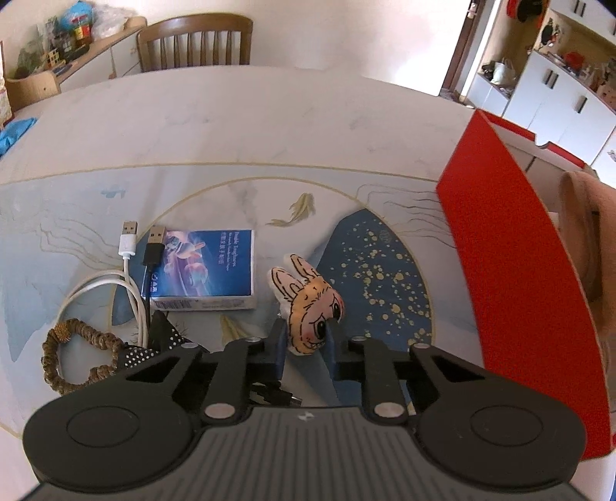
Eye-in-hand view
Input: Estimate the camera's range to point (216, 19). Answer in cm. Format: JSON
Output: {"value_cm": 72}
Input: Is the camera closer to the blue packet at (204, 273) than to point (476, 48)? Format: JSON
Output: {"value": true}
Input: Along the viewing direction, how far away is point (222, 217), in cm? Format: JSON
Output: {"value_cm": 24}
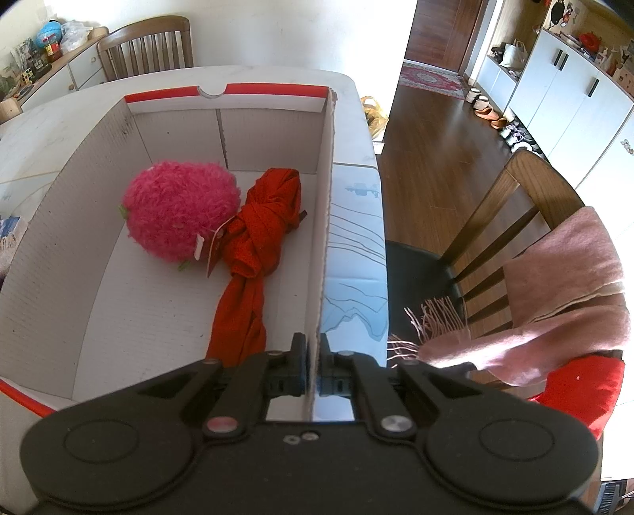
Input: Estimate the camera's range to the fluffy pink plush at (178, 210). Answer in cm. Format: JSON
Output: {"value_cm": 18}
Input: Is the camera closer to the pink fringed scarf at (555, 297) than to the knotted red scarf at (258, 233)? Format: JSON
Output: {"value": false}
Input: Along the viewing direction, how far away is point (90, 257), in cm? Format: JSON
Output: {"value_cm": 21}
